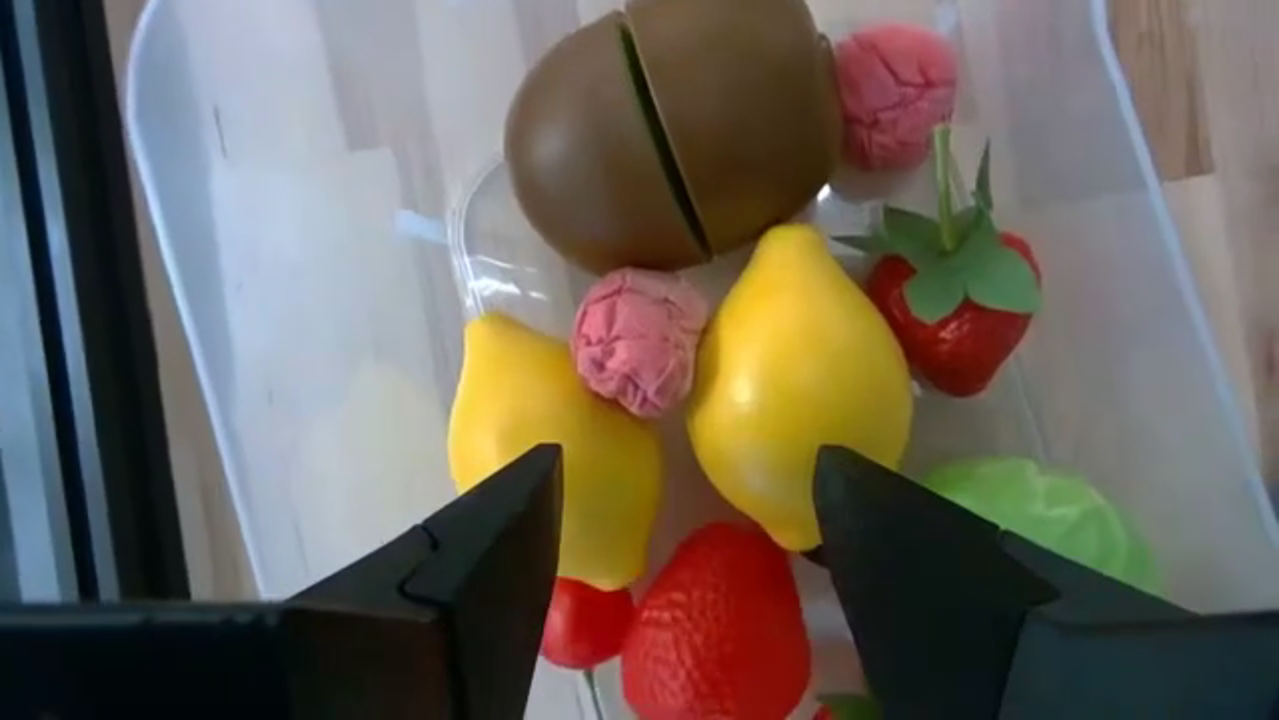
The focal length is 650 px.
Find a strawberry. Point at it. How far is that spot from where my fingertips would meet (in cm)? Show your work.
Where the fingertips would meet: pixel (704, 480), depth ≈ 11.0 cm
Strawberry: pixel (716, 663), depth ≈ 12.2 cm
Ahead = object depth − fingertip depth = 12.2 − 11.0 = 1.2 cm
Right of the fingertips ≈ 0.3 cm
Down from the fingertips ≈ 3.7 cm
Straight-line distance = √(ahead² + right² + down²) = √(1.2² + 0.3² + 3.7²) = 3.9 cm
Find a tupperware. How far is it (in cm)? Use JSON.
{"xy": [316, 107], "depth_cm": 17.7}
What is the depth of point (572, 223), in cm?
11.8
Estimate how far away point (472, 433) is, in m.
0.124
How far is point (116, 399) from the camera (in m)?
0.179
